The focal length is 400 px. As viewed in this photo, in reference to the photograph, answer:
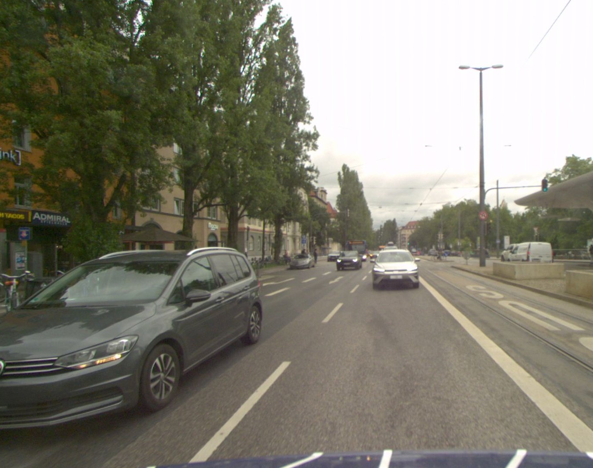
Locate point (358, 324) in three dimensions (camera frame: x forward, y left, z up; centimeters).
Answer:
(870, -145, -202)

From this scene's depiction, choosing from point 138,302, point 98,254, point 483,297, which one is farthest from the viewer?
point 98,254

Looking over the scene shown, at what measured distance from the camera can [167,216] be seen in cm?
4014

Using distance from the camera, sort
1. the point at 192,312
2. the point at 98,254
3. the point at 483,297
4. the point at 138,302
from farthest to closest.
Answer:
the point at 98,254
the point at 483,297
the point at 138,302
the point at 192,312

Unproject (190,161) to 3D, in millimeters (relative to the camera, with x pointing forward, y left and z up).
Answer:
(27804, 6281, 4544)

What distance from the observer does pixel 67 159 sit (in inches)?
777

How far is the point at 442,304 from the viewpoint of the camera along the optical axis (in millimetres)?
10287

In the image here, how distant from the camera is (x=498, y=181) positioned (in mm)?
54645

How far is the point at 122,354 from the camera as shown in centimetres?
402

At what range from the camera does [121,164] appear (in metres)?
20.8

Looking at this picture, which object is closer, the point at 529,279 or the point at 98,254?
the point at 529,279

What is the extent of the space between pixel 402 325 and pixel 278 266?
32103 millimetres

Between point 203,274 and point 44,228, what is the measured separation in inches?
1001

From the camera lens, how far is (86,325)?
178 inches

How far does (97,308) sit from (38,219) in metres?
22.0

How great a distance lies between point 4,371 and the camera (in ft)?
12.8

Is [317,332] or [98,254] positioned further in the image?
[98,254]

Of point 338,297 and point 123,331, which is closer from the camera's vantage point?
point 123,331

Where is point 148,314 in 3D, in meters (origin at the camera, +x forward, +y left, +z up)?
(4.67, 1.49, -0.87)

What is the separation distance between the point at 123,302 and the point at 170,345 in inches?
72.3

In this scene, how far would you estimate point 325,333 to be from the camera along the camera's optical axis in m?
8.04

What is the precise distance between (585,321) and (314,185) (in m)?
40.4

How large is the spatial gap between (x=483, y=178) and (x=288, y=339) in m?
23.0
